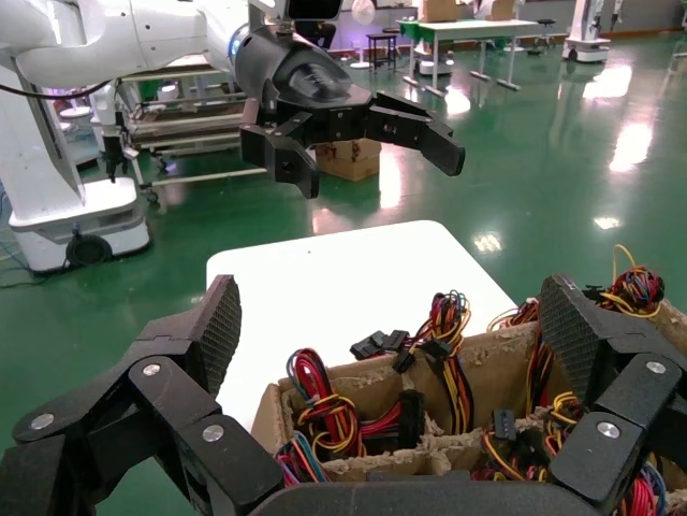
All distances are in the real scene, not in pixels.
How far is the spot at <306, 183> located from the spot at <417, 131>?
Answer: The direct distance between the spot at <306, 183> and the spot at <417, 131> works out to 8.9 cm.
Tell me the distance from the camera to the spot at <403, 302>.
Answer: Measured from the camera, the spot at <403, 302> is 88.8 cm away.
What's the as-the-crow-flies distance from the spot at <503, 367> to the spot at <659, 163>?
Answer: A straight line from the spot at <503, 367> to the spot at <659, 163> would be 329.9 cm long.
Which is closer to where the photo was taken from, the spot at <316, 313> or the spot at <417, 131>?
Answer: Looking at the spot at <316, 313> and the spot at <417, 131>, what sits nearer the lens is the spot at <417, 131>.
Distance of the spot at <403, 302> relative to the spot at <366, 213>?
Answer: Taking depth into account, the spot at <366, 213> and the spot at <403, 302> are 176.6 cm apart.
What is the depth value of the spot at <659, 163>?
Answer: The spot at <659, 163> sits 300.6 cm from the camera.
